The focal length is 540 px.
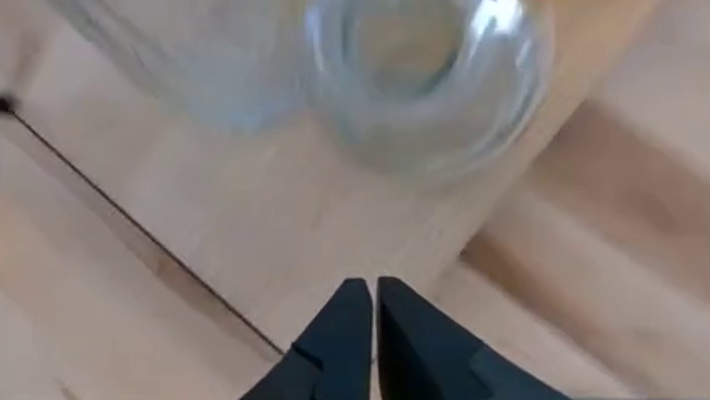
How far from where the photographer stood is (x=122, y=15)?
0.748 feet

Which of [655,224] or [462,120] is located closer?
[462,120]

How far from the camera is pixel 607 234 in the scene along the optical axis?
0.232m

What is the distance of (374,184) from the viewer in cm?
20.6

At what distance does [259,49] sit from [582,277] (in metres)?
0.164

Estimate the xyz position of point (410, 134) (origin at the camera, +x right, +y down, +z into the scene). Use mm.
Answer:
(20, -24, 203)

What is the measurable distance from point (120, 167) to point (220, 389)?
12.3 cm

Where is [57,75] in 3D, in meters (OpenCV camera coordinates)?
(-0.134, -0.056, 0.235)

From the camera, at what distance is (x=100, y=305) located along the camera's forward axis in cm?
28.5

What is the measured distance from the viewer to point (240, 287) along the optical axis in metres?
0.219

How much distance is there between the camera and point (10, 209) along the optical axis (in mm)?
297

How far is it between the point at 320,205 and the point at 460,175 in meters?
0.054

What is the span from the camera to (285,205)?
0.214 metres

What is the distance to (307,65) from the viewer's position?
0.210 meters

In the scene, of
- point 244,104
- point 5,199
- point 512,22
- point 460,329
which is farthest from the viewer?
point 5,199

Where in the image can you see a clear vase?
[425, 55]

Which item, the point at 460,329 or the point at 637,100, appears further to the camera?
the point at 637,100

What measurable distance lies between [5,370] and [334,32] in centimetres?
27.2
